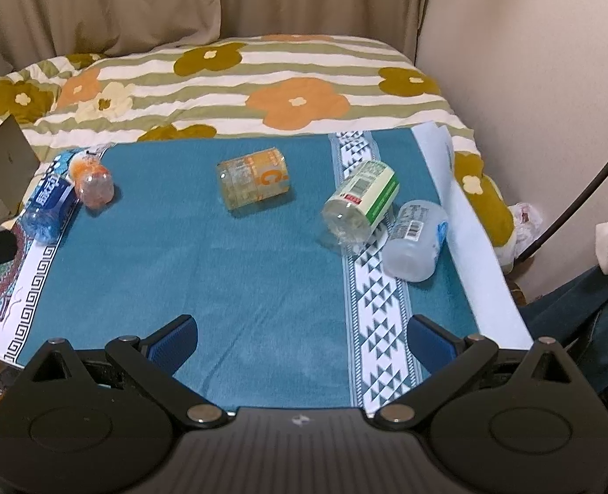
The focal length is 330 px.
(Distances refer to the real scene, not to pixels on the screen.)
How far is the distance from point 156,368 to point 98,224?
0.407 meters

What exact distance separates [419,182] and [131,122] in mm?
843

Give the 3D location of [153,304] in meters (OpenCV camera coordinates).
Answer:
(-0.164, 0.063, 0.329)

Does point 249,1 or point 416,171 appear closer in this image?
point 416,171

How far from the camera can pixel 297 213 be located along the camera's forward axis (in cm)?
40.4

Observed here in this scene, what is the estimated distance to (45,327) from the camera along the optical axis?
0.300 meters

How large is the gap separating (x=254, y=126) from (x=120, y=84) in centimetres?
64.7

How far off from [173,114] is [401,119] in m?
0.641

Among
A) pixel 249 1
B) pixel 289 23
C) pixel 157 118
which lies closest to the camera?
pixel 157 118

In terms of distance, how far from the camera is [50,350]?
68mm

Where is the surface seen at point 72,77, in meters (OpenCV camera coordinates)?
(-1.040, -0.762, 1.051)

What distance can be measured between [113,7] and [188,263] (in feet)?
4.808

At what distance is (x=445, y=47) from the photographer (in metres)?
1.011

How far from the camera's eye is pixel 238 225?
0.391m

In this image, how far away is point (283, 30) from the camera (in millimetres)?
1255

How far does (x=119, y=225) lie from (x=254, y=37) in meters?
1.269

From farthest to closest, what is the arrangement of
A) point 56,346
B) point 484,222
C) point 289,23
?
point 289,23 > point 484,222 > point 56,346

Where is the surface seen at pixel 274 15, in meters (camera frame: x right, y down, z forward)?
(-0.126, -1.033, 1.193)

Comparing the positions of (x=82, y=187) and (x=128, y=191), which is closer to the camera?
(x=82, y=187)

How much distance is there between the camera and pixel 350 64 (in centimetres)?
100.7

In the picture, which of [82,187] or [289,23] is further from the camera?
[289,23]

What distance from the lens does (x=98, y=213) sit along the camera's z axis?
1.310 feet

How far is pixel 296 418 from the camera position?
0.056 meters
